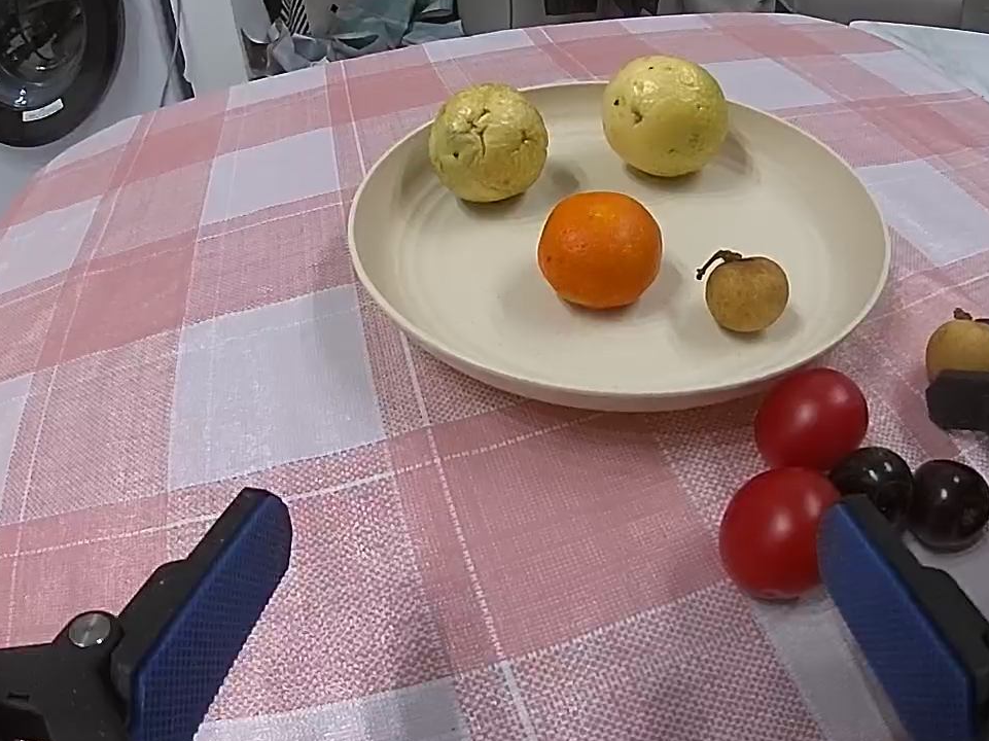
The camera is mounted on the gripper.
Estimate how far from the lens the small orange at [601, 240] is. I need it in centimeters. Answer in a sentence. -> It's about 21.2 centimeters away.
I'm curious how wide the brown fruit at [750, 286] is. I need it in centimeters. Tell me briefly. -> Approximately 2.9 centimeters.
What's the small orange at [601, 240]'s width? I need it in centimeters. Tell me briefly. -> 4.4 centimeters, roughly.
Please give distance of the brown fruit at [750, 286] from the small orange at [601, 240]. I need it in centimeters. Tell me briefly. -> Somewhere around 5.3 centimeters.
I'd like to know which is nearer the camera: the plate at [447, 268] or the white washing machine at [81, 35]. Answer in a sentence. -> The plate is closest.
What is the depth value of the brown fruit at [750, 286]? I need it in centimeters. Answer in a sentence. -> It's 20.5 centimeters away.
